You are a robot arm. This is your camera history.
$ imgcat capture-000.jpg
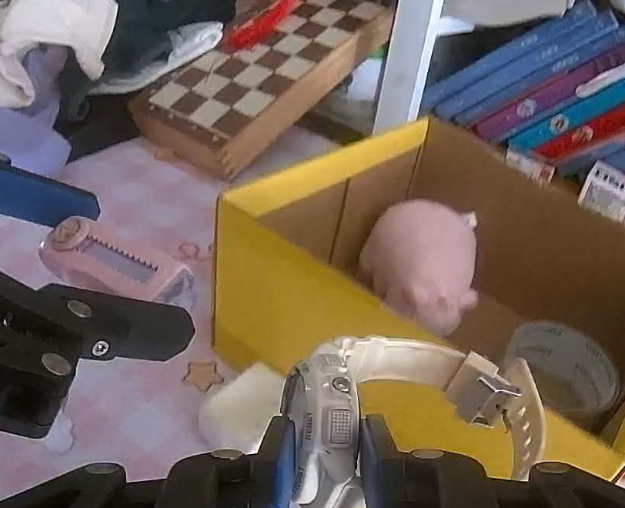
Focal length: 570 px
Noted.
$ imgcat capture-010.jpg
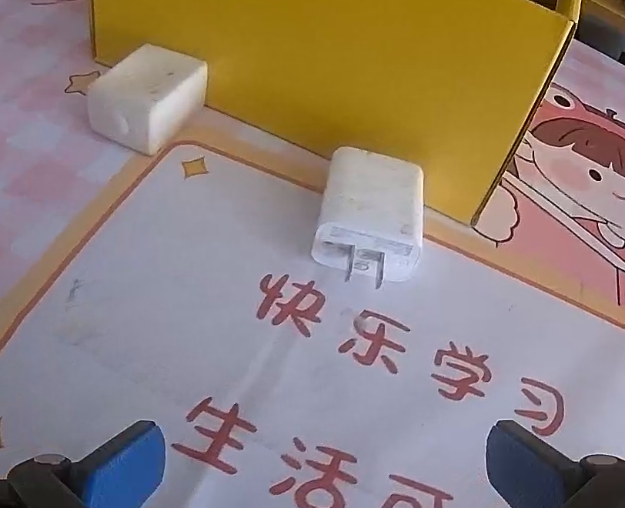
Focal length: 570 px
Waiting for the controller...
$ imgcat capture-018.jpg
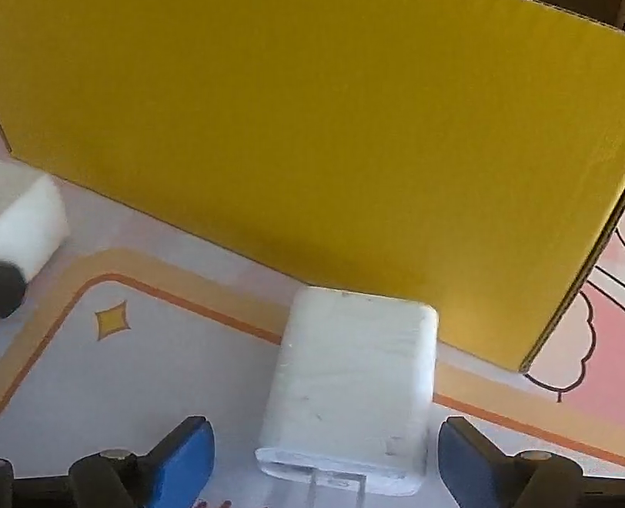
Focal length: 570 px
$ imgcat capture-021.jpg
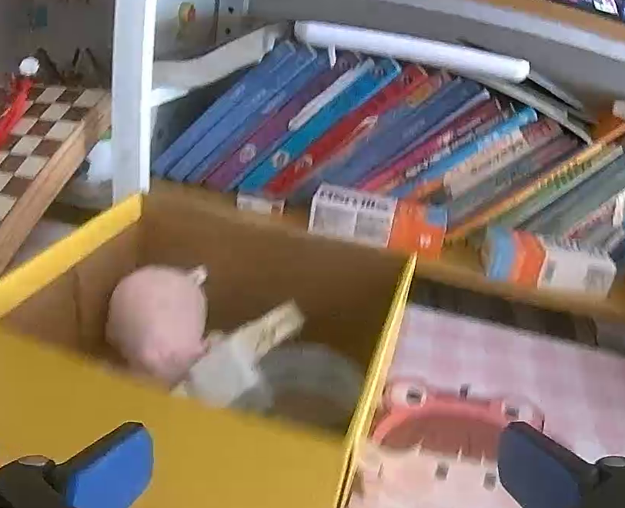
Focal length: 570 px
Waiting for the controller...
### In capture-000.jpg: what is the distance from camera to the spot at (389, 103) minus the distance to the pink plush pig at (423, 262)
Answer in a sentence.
The extra depth of the spot at (389, 103) over the pink plush pig at (423, 262) is 20.5 cm.

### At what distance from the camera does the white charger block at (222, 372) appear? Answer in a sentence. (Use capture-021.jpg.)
The distance between the lens and the white charger block at (222, 372) is 36.5 cm.

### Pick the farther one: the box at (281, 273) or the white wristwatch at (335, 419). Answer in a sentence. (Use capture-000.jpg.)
Comparing the box at (281, 273) with the white wristwatch at (335, 419), the object at greater depth is the box.

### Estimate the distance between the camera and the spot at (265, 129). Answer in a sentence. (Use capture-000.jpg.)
The estimated depth of the spot at (265, 129) from the camera is 54.3 cm.

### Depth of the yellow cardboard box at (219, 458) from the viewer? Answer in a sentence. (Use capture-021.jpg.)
The depth of the yellow cardboard box at (219, 458) is 27.1 cm.

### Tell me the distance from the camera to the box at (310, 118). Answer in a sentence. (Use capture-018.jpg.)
Along the camera's viewing axis, the box at (310, 118) is 13.7 cm out.

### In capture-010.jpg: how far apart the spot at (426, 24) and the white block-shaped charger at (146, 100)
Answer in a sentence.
The Euclidean distance from the spot at (426, 24) to the white block-shaped charger at (146, 100) measures 12.8 cm.

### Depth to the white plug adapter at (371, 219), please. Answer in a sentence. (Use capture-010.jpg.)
The camera sees the white plug adapter at (371, 219) at a depth of 22.8 cm.

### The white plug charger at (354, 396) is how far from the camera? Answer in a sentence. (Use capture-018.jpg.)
Along the camera's viewing axis, the white plug charger at (354, 396) is 14.2 cm out.

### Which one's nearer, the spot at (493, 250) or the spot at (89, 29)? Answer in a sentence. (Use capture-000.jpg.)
Of the spot at (493, 250) and the spot at (89, 29), the lower depth value goes to the spot at (493, 250).

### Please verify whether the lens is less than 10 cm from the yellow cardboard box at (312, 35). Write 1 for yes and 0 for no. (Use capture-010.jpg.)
0

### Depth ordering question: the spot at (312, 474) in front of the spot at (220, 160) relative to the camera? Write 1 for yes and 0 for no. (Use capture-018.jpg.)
1

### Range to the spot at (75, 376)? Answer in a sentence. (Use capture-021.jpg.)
The spot at (75, 376) has a depth from the camera of 27.7 cm.

